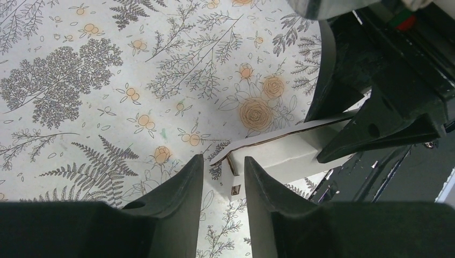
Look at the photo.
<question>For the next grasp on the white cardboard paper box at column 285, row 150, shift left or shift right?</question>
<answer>right</answer>
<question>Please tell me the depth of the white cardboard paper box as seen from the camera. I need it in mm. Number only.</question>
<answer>174</answer>
